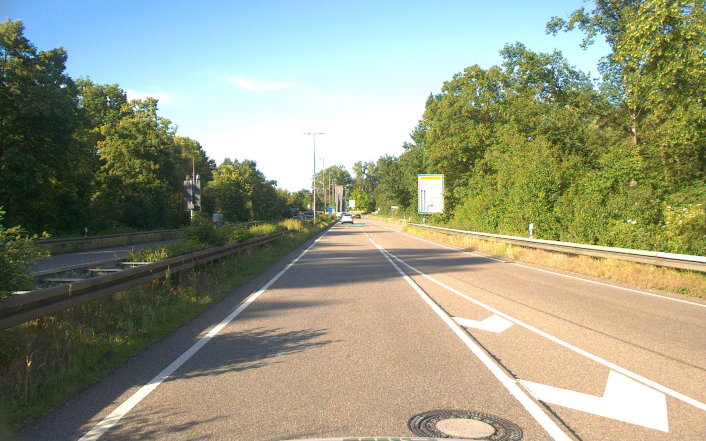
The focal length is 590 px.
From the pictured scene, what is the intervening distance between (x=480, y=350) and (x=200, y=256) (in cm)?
803

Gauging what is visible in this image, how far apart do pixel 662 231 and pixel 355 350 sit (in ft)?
64.2

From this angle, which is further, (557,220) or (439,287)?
(557,220)

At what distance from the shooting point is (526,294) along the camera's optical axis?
12465 millimetres

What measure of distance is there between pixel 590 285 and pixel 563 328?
6.60 m

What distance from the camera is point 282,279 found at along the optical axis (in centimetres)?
1473

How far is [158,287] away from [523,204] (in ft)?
76.5

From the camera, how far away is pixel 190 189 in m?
61.0

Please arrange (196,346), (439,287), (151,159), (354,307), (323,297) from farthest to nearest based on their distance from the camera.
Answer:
(151,159) → (439,287) → (323,297) → (354,307) → (196,346)

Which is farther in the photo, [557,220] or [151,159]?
[151,159]

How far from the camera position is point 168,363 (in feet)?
20.6

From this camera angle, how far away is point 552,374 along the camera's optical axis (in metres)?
6.04

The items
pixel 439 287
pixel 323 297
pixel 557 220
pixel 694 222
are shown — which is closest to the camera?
pixel 323 297

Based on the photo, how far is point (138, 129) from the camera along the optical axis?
2038 inches

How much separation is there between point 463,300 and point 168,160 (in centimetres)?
4733

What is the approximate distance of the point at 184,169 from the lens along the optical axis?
6247cm

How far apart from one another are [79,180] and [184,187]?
61.1 feet

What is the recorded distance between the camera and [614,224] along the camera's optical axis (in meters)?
23.8

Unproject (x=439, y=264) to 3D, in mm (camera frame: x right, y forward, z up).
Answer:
(2726, 19903, -1504)

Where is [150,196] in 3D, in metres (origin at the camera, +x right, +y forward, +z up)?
(-17.10, 48.90, 1.64)

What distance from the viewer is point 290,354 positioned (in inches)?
267

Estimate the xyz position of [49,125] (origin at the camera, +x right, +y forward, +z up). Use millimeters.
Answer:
(-19122, 36724, 5415)

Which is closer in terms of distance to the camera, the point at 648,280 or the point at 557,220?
the point at 648,280
